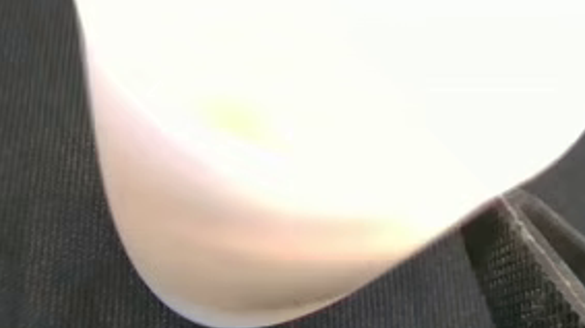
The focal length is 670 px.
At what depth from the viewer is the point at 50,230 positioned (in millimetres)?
165

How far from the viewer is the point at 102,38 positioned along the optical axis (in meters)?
0.08

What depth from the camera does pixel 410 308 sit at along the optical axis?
186 millimetres

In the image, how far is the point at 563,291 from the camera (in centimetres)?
10.0

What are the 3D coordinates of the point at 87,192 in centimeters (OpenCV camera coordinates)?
(-5.5, 0.7, 17.3)

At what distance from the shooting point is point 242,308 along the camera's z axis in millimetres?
140

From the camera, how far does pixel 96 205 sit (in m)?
0.17

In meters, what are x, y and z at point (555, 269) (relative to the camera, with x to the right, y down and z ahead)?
(0.037, 0.016, 0.105)

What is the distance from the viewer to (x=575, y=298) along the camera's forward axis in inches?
3.91

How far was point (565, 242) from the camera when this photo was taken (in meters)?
0.11

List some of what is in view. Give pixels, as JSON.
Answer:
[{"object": "cream cup", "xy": [340, 71]}]
